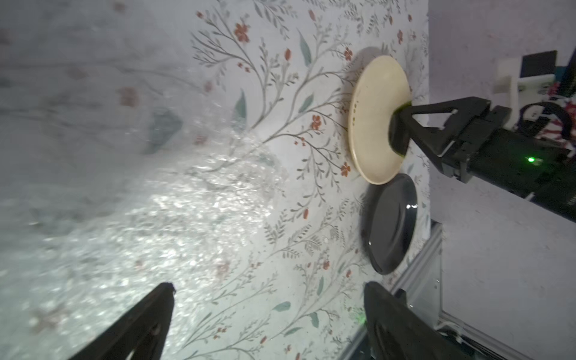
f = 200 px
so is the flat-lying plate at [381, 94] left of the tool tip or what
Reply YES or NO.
NO
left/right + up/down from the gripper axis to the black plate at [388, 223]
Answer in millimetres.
right 187 mm, down 125 mm
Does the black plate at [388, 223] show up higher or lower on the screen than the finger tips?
higher
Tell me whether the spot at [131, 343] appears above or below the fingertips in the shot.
below
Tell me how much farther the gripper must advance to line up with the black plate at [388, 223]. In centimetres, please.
approximately 20.4 cm
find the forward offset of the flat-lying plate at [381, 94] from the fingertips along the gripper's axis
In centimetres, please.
approximately 23.9 cm
